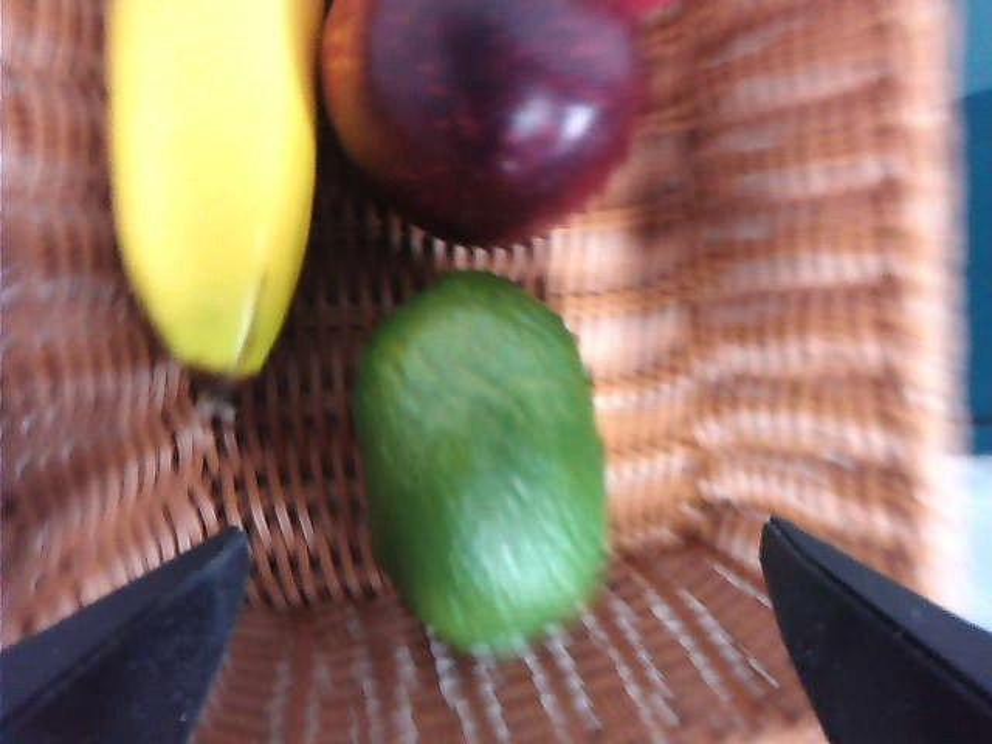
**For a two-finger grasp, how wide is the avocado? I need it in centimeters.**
5.0

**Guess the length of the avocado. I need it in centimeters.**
8.0

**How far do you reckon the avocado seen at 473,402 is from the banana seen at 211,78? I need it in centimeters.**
7.7

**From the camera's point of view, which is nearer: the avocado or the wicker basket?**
avocado

